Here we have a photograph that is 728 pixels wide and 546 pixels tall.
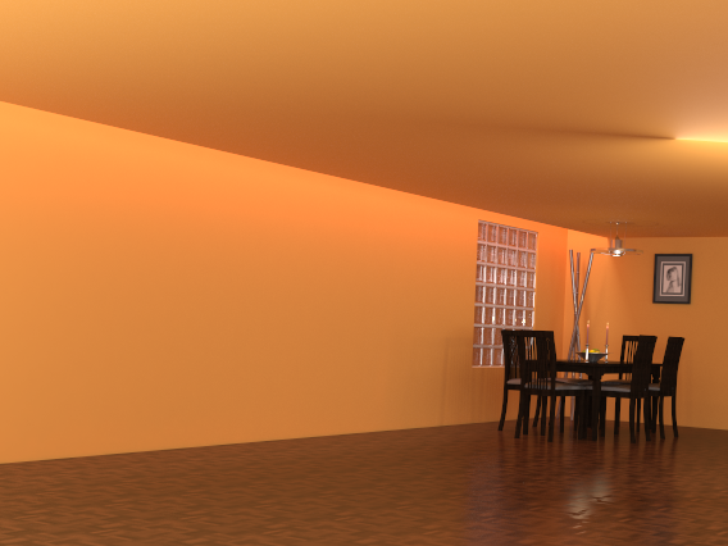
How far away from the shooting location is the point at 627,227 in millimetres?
9554

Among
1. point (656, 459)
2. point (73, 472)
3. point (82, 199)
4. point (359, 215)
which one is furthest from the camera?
point (359, 215)

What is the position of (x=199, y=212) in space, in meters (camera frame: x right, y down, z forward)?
(-0.98, -0.36, 6.94)

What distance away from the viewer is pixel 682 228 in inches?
371

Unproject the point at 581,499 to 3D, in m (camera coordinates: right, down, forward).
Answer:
(1.02, 1.06, 5.22)

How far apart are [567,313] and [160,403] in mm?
5196

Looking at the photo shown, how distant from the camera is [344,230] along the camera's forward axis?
8.07 m

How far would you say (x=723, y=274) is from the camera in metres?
9.93

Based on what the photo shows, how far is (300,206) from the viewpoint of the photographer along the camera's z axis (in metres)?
7.69

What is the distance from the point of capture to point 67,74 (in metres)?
4.69

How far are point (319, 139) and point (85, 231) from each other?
1397mm

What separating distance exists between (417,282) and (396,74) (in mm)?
4560

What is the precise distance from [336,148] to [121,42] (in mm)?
2175

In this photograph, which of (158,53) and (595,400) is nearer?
(158,53)

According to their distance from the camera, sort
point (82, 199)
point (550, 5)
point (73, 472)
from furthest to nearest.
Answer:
1. point (82, 199)
2. point (73, 472)
3. point (550, 5)

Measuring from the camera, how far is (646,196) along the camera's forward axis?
7470mm

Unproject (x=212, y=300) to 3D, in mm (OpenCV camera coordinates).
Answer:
(-920, 172, 7024)

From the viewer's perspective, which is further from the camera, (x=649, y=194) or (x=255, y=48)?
(x=649, y=194)

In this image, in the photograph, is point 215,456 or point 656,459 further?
point 656,459

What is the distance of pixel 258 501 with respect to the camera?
4839mm

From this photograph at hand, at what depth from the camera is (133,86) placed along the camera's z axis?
484 cm

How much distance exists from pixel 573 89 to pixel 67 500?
2.63m

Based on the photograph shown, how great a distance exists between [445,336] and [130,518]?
507cm
